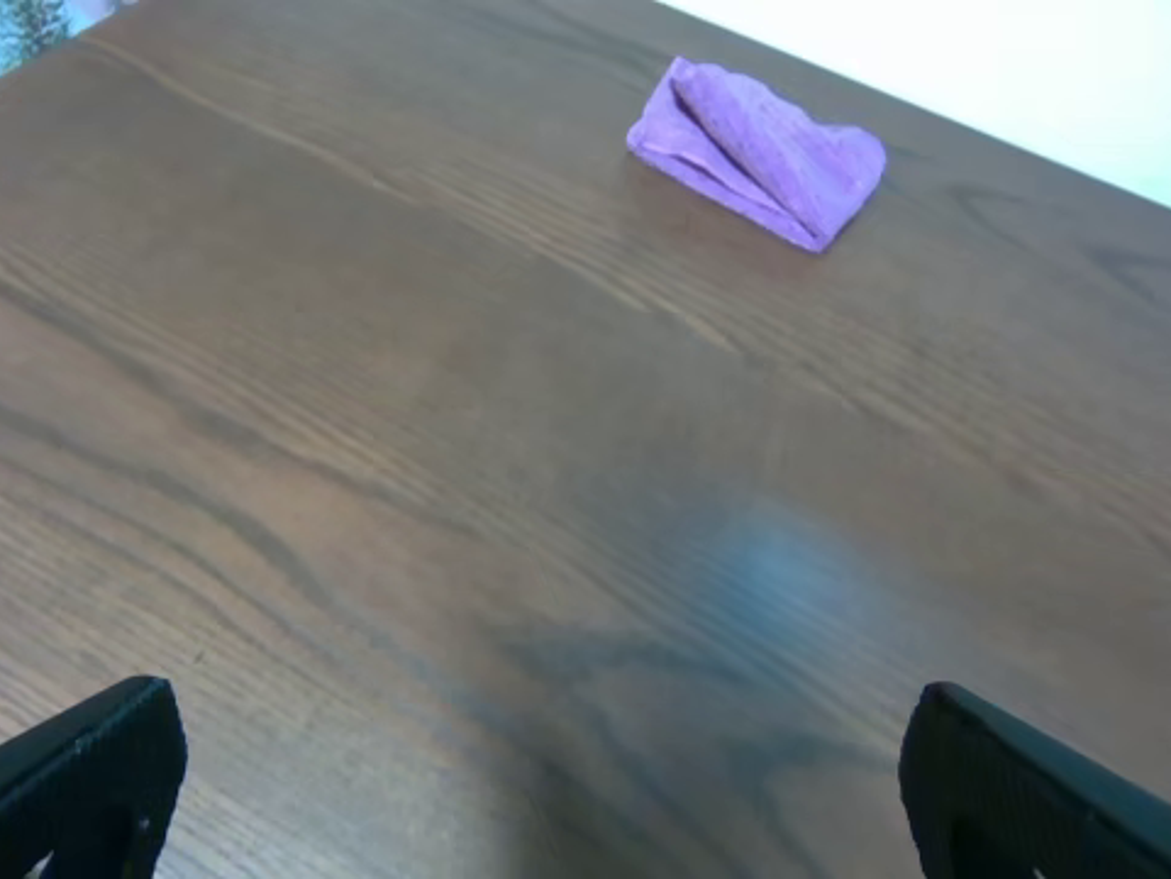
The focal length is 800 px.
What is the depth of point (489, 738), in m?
0.331
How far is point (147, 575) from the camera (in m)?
0.352
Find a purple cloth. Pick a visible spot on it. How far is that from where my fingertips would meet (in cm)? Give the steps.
Where the fingertips would meet: at (526, 721), depth: about 9.5 cm
Purple cloth: at (786, 169), depth: about 51.7 cm
Ahead = object depth - fingertip depth = 51.7 - 9.5 = 42.2 cm
Right of the fingertips: about 16.6 cm
Down from the fingertips: about -21.1 cm
Straight-line distance = sqrt(ahead^2 + right^2 + down^2) = sqrt(42.2^2 + 16.6^2 + (-21.1)^2) = 50.0 cm
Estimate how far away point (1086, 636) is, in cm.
39.1
